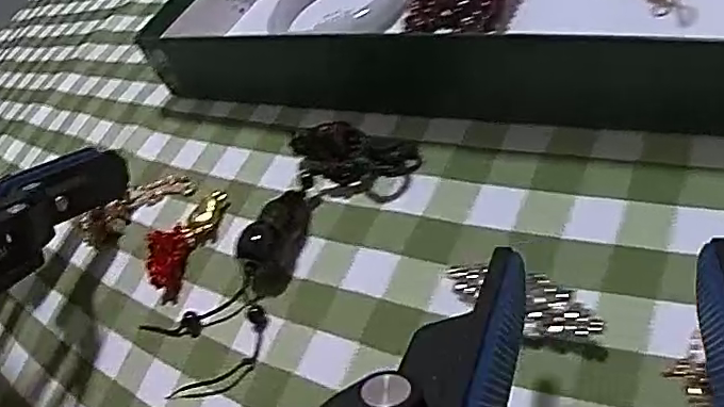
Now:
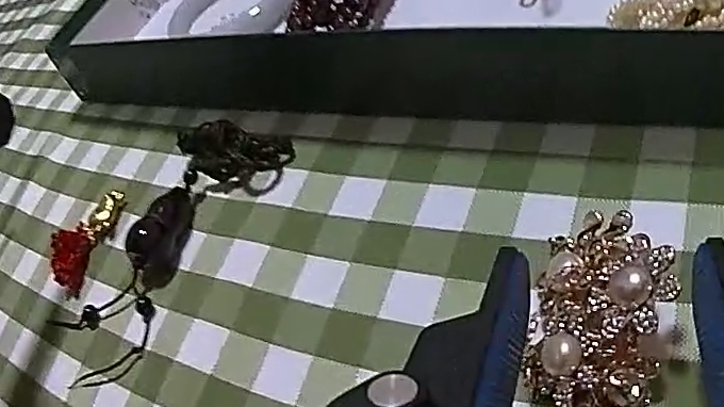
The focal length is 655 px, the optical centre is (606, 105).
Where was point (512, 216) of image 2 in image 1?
[666, 230]
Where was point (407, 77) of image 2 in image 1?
[551, 84]
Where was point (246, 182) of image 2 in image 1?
[369, 188]
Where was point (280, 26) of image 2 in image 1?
[395, 26]
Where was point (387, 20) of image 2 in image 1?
[512, 25]
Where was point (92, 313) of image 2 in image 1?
[193, 320]
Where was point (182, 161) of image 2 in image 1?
[293, 163]
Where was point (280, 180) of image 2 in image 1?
[408, 187]
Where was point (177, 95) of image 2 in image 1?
[283, 94]
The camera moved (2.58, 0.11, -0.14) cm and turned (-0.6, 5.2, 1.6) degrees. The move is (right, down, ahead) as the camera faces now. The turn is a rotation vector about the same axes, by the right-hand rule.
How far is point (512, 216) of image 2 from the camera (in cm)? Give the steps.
Match in image 1: (666, 230)
Lens distortion: small
With the camera's turn undone = (666, 230) rotated by (0.6, -5.2, -1.6) degrees = (610, 221)
Shift in x = 610 − 512 = 98 px
Pixels from centre = 610 − 606 = 4 px
Depth = (focal length × move right − pixels from centre × move ahead) ÷ shift = (655 × 2.58 − 4 × (-0.14)) ÷ 98 = (1689.9 − (-0.56)) ÷ 98 = 1690.46 ÷ 98 = 17.2 cm
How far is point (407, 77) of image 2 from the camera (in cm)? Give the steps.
Match in image 1: (551, 84)
Lens distortion: too large to triangulate
Depth by eye ≈ 18.4 cm
